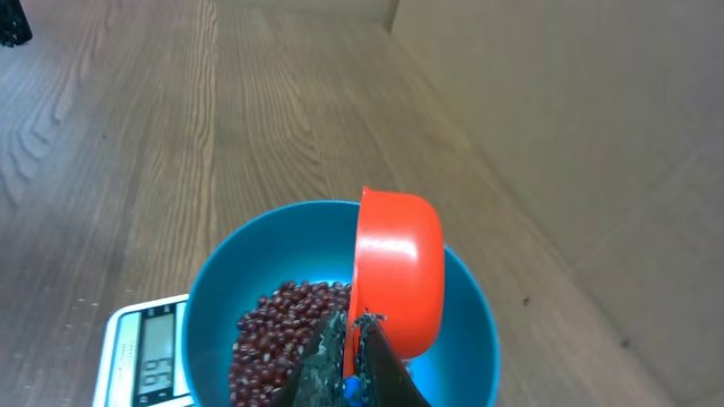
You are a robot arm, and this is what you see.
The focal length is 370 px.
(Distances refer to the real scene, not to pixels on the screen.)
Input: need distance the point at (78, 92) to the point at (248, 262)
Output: Estimated: 40.0 centimeters.
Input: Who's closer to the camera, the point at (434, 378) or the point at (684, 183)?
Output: That would be the point at (434, 378).
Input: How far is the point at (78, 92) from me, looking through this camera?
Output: Depth: 46.0 centimeters.
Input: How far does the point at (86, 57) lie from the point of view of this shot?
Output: The point at (86, 57) sits about 52.4 centimeters away.
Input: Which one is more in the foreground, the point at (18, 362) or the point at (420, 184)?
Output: The point at (18, 362) is the nearer one.
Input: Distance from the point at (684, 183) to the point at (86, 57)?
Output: I get 72.6 centimeters.
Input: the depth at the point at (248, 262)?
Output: That's 23.9 centimeters.
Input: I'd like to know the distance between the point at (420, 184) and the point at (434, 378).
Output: It's about 26.7 centimeters.
